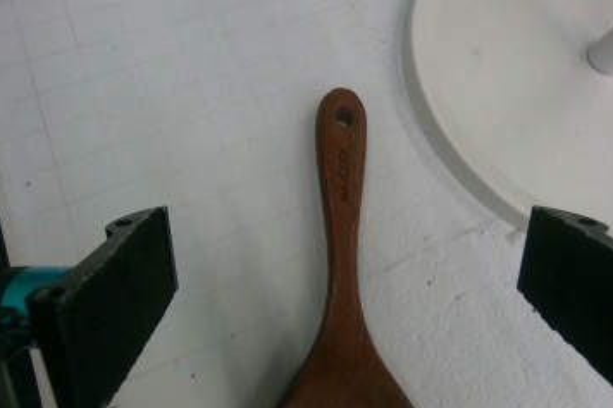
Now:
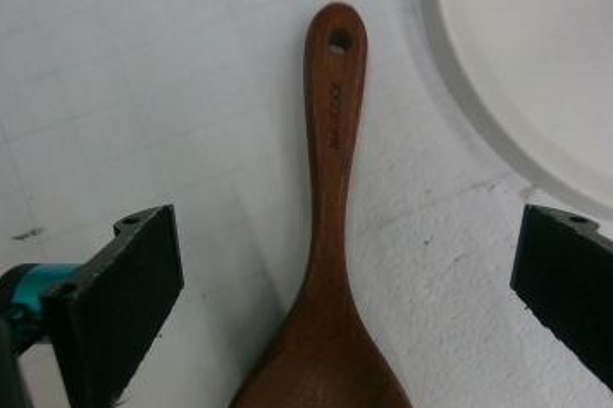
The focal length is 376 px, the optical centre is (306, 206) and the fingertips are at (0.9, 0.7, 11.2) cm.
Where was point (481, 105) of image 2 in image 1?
[463, 164]
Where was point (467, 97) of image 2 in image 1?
[451, 157]
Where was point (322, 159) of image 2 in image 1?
[335, 210]
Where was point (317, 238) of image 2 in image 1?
[334, 278]
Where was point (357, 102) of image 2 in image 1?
[361, 164]
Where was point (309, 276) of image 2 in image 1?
[328, 312]
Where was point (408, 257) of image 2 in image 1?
[414, 296]
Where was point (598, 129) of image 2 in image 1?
[563, 180]
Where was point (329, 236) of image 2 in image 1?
[345, 276]
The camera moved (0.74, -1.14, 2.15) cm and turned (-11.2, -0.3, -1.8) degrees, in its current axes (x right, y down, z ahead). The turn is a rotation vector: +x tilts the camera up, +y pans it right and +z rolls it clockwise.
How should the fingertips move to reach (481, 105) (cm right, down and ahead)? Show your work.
Same point in image 1: (463, 164)
Lens distortion: small
Without the rotation = (463, 164) rotated by (11.2, 0.3, 1.8) degrees = (474, 92)
Parallax in y = 92 - 105 = -13 px
Pixels from centre = 92 - 206 = -114 px
Depth = (focal length · move down - pixels from centre · move ahead) / parallax = (376 · (-1.14) - (-114) · 2.15) / (-13) = (-428.64 - (-245.1)) / (-13) = -183.54 / (-13) = 14.1 cm
Right of the camera = (x - centre x) · depth / focal length = (481 - 306) · 14.1 / 376 = 6.6 cm
Down from the camera = (y - centre y) · depth / focal length = (105 - 206) · 14.1 / 376 = -3.8 cm
From the fingertips = (right, down, depth) - fingertips = (6.6, -3.8, 14.1) - (0.9, 0.7, 11.2) = (5.7, -4.5, 2.9) cm
Would the fingertips close on that exact spot? no
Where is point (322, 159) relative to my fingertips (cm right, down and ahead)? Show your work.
Same point in image 1: (335, 210)
Lens distortion: small
Without the rotation = (335, 210) rotated by (11.2, 0.3, 1.8) degrees = (339, 137)
Parallax in y = 137 - 159 = -22 px
Pixels from centre = 137 - 206 = -69 px
Depth = (focal length · move down - pixels from centre · move ahead) / parallax = (376 · (-1.14) - (-69) · 2.15) / (-22) = (-428.64 - (-148.35)) / (-22) = -280.29 / (-22) = 12.7 cm
Right of the camera = (x - centre x) · depth / focal length = (322 - 306) · 12.7 / 376 = 0.5 cm
Down from the camera = (y - centre y) · depth / focal length = (159 - 206) · 12.7 / 376 = -1.6 cm
From the fingertips = (right, down, depth) - fingertips = (0.5, -1.6, 12.7) - (0.9, 0.7, 11.2) = (-0.4, -2.3, 1.5) cm
Would the fingertips close on that exact spot? no
